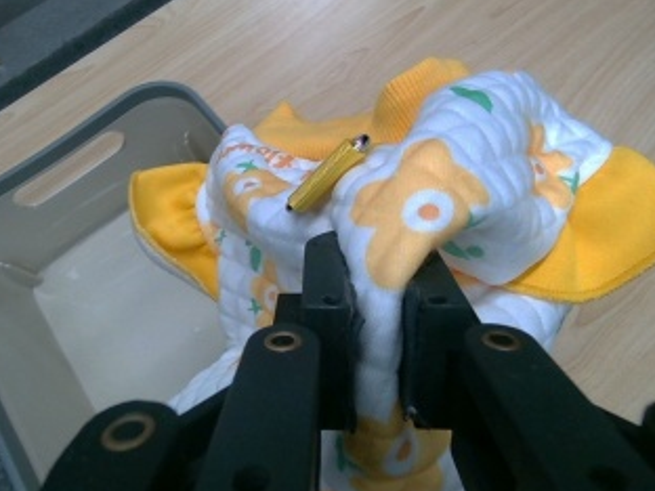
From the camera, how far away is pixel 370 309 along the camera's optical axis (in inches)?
3.43

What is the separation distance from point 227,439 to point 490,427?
35 mm

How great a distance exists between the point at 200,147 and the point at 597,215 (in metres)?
0.284

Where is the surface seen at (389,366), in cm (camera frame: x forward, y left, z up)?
(8.8, -1.2, -2.3)

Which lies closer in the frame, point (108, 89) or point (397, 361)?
point (397, 361)

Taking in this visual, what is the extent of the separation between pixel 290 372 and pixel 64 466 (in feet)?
0.096

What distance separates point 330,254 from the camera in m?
0.095

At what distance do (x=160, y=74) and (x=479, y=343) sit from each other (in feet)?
1.385

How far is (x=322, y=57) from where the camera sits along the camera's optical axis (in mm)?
408

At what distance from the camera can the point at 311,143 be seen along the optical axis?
6.88 inches

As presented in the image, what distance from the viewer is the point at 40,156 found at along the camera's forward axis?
28.0 centimetres

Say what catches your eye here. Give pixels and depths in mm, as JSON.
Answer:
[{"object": "cloth", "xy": [460, 189], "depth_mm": 94}]

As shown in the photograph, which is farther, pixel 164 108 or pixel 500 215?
pixel 164 108

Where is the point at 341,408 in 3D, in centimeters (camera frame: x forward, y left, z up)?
(8.1, -0.2, -2.9)

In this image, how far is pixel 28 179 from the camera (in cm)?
28.6

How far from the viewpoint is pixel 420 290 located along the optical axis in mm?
82

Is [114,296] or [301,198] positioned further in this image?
[114,296]

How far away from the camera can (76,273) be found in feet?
1.120
